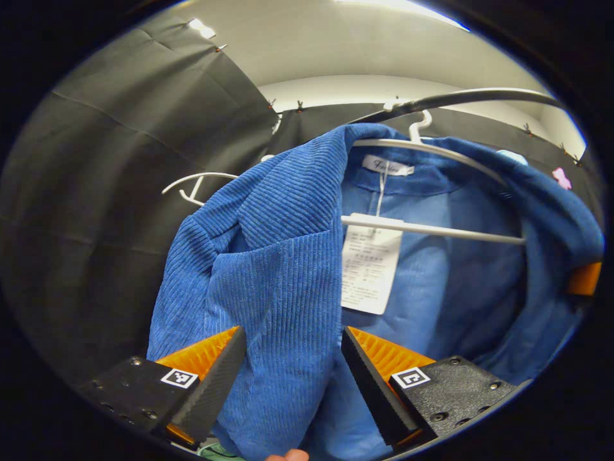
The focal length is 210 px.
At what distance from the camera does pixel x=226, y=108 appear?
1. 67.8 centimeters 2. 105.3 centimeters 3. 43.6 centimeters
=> 1
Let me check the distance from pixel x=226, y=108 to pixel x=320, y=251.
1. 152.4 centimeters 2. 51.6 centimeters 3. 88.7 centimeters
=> 3
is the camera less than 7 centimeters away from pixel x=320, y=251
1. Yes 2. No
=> 2
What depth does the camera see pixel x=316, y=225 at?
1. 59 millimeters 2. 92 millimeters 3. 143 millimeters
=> 3
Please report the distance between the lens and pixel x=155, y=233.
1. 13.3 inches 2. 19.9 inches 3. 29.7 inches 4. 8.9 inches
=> 2
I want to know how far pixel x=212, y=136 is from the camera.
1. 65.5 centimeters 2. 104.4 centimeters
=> 1
